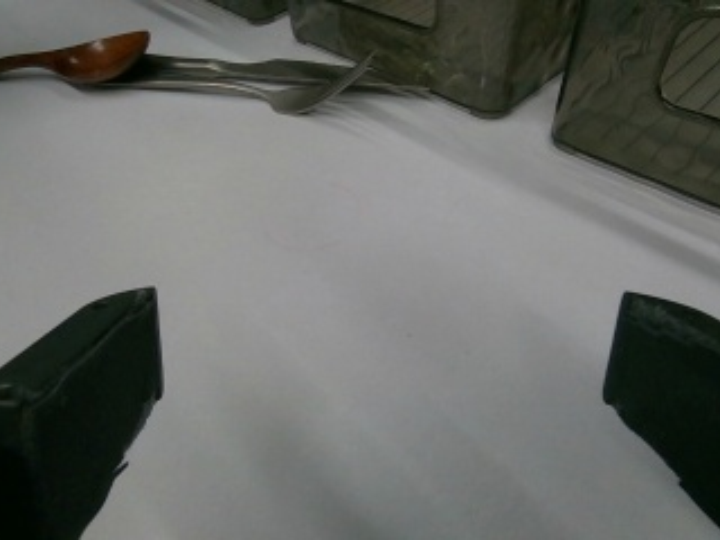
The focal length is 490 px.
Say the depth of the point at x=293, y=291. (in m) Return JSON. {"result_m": 0.167}
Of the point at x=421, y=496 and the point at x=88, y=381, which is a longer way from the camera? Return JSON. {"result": "point at x=421, y=496"}
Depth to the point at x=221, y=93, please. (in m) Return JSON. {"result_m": 0.260}
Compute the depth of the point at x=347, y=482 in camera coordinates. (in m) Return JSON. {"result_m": 0.125}
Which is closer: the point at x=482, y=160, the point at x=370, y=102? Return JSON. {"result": "point at x=482, y=160"}
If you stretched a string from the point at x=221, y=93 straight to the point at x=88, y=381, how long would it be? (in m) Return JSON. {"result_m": 0.231}
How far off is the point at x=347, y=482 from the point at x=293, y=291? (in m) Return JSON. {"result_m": 0.066}
